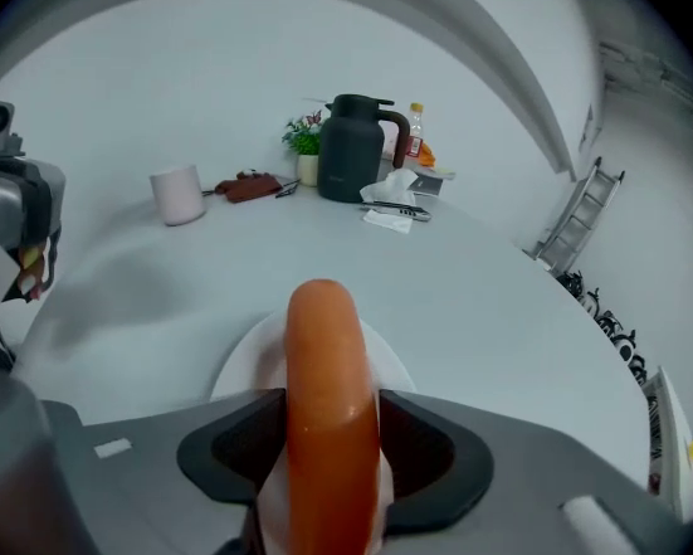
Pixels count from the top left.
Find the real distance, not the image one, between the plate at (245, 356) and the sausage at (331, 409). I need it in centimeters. around 6.9 cm
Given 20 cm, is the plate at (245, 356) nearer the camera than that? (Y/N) Y
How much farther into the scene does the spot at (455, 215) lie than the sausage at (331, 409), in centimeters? around 40.9 cm
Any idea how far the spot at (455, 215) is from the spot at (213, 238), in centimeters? around 56.6 cm
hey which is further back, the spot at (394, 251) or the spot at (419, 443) the spot at (394, 251)
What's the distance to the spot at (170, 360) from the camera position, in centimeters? around 10.1 cm
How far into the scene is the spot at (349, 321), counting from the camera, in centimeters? around 10.7 cm
